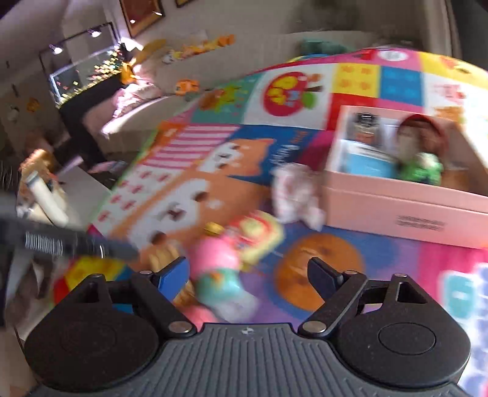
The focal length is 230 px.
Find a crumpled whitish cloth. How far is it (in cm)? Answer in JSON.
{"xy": [294, 193], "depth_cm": 24.3}
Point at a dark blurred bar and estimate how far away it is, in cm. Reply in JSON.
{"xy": [69, 241], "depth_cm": 14.3}
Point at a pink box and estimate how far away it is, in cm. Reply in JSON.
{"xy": [396, 210], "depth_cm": 18.0}
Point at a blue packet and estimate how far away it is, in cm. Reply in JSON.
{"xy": [365, 159], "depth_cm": 23.0}
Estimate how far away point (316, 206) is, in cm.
22.8
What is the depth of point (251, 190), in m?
0.312
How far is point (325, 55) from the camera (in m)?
0.660
